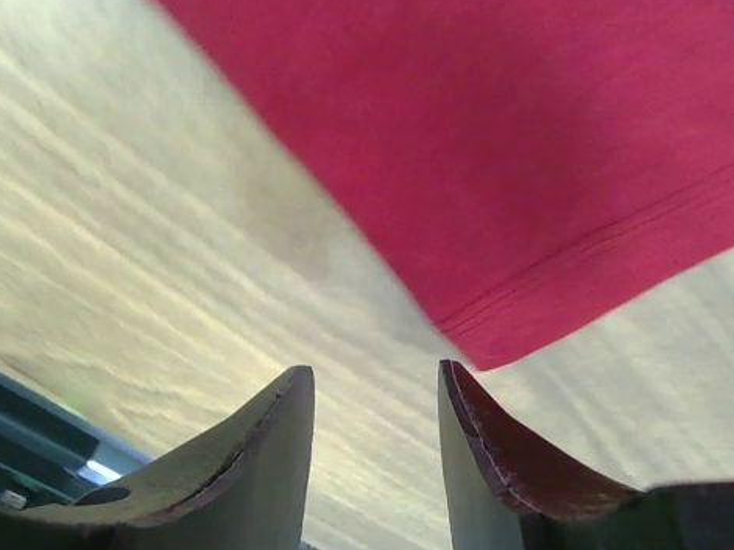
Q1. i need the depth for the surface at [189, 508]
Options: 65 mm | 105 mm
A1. 65 mm

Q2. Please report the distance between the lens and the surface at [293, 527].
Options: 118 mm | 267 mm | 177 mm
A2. 118 mm

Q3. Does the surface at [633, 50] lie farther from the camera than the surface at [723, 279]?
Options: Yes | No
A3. No

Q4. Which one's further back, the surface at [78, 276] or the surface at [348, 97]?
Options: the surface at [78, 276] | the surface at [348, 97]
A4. the surface at [78, 276]

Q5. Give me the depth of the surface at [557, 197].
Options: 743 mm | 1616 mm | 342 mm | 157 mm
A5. 157 mm

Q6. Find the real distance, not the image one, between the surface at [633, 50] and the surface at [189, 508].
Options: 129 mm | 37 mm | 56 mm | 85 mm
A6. 129 mm

